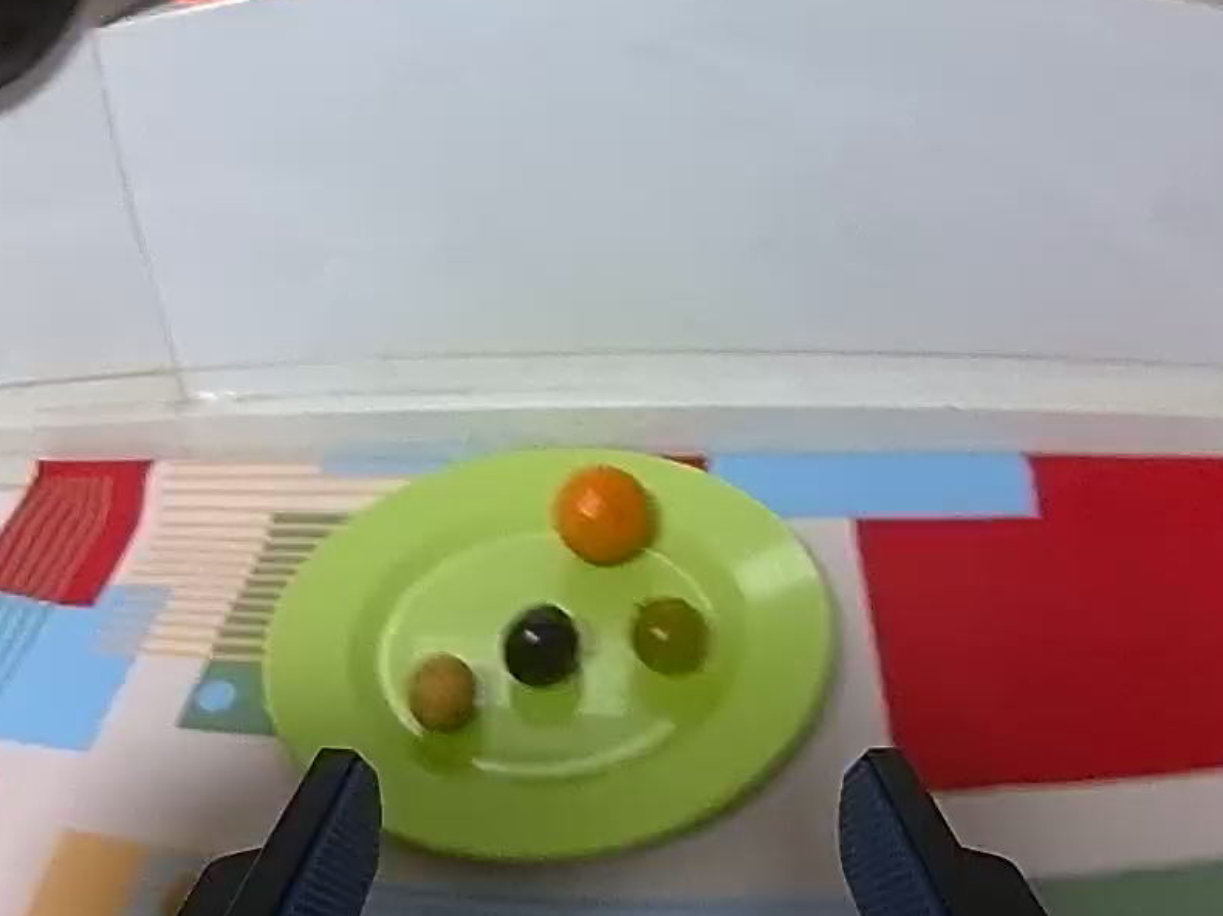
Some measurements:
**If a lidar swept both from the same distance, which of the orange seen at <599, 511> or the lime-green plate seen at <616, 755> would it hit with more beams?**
the lime-green plate

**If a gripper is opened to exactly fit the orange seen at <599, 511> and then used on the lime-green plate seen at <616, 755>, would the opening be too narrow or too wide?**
too narrow

